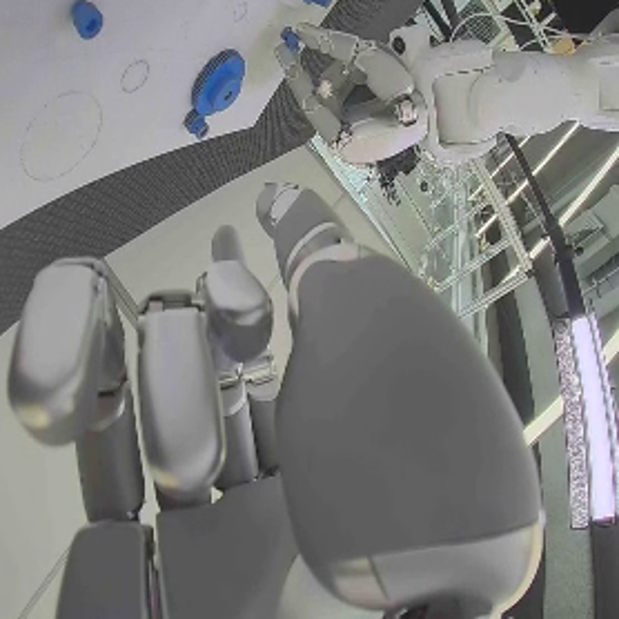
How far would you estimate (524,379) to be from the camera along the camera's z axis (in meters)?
1.920

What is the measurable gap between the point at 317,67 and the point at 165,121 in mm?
275

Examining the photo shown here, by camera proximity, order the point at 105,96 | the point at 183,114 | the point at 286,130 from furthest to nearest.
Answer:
the point at 286,130 > the point at 183,114 > the point at 105,96

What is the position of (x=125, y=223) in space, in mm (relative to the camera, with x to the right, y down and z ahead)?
(-232, -85, 330)

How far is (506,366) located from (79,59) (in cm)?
267.0

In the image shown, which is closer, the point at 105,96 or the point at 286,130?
the point at 105,96

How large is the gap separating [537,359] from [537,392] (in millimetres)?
225

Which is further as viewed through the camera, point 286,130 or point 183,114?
point 286,130

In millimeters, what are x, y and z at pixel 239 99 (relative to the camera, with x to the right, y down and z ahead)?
(-87, -208, 329)

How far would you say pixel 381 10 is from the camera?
0.395 m

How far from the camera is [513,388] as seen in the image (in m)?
1.972

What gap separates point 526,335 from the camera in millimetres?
2085

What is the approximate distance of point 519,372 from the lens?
6.477ft

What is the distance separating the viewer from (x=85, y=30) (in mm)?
92

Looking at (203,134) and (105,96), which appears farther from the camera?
(203,134)

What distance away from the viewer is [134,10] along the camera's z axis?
12.8 centimetres

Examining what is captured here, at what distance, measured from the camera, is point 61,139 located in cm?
15.3

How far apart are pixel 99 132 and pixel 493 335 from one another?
272.9cm

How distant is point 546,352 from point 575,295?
183.0 centimetres

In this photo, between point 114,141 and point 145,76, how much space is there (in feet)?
0.181

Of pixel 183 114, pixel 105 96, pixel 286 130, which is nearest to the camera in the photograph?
pixel 105 96

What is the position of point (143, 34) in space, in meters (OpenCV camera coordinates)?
(-0.112, -0.146, 0.149)

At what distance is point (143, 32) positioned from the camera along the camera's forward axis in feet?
0.484
